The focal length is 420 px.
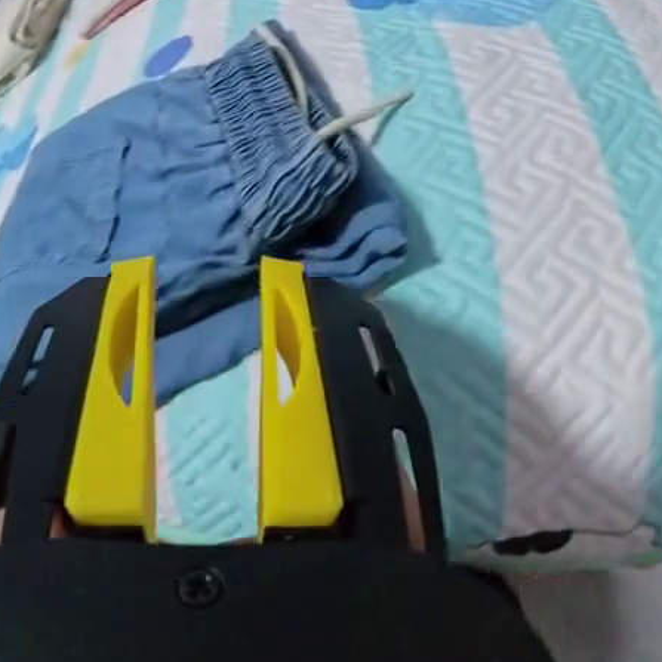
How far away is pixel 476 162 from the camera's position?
205mm

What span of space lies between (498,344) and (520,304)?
0.066 ft

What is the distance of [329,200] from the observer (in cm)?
18.8

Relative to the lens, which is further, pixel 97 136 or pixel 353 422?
pixel 97 136

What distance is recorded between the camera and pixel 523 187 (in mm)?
194

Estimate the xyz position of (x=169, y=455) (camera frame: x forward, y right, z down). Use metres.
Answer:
(0.226, -0.089, 0.074)

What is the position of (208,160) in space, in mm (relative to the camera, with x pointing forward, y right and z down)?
(227, -70, -101)

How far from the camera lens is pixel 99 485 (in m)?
0.060

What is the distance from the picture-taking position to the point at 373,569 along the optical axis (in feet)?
0.183

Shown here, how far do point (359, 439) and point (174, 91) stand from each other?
274 mm

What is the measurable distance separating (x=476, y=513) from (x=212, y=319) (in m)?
0.158

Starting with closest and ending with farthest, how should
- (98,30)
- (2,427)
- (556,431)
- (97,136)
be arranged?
1. (2,427)
2. (556,431)
3. (97,136)
4. (98,30)

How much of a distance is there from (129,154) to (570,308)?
285mm

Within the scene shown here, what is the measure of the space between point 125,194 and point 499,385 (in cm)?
24.9

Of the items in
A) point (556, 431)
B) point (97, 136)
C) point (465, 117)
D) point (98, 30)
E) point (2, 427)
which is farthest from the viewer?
point (98, 30)

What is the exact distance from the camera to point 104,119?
27.1 cm

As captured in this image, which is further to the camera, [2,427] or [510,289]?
[510,289]

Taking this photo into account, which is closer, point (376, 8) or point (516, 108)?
point (516, 108)

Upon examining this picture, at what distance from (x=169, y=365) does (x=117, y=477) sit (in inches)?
6.54

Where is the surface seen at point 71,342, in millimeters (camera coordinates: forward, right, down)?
(78, -55, 4)

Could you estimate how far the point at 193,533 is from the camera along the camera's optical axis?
0.756 ft

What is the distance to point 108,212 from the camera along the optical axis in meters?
0.245

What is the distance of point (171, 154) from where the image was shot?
0.786 feet
